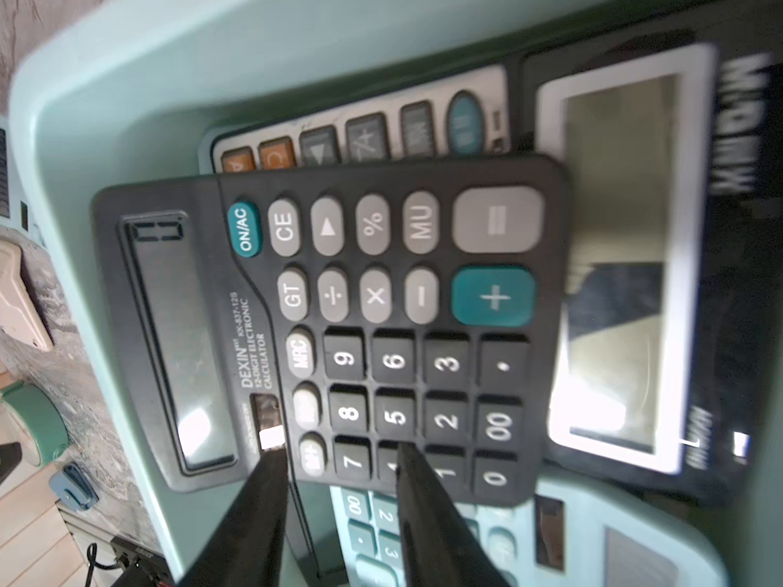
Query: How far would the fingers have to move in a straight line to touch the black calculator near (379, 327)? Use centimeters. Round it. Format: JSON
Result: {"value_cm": 4}
